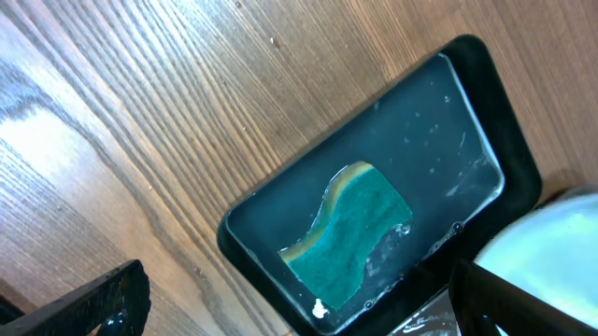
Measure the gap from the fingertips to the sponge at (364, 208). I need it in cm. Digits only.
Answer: 17.6
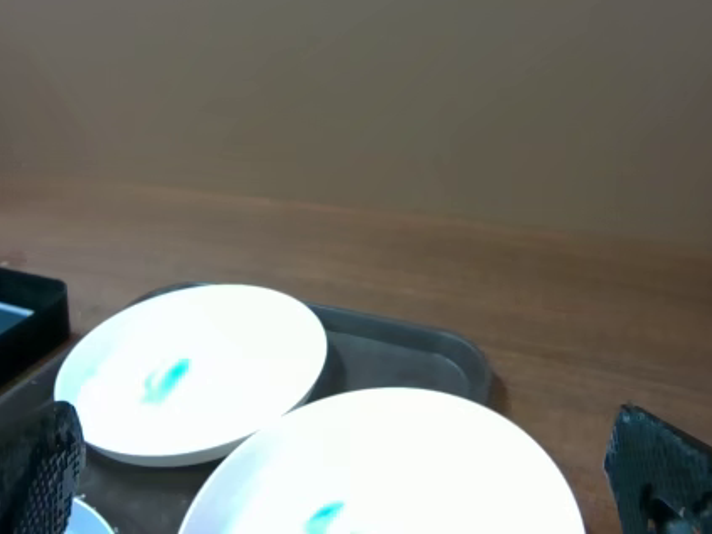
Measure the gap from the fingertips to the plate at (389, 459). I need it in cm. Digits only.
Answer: 23.1
